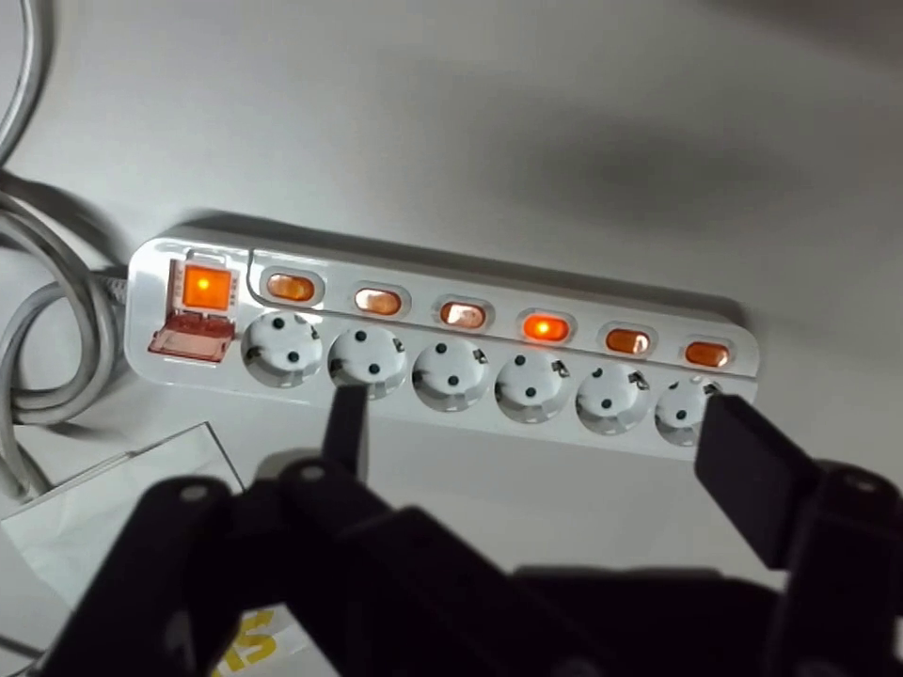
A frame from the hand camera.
[request] How long do you think the strip seen at (417, 328) is? A rough figure will do.
[reply] 31 cm
[request] What distance separates the strip seen at (417, 328) from the camera? A rough figure will do.
[reply] 34 cm
[request] Jaw opening for the strip seen at (417, 328)? A rough figure will do.
[reply] 9 cm
[request] If I'm looking through this camera, how far away is the lit switch seen at (545, 328)? A rough figure will do.
[reply] 34 cm
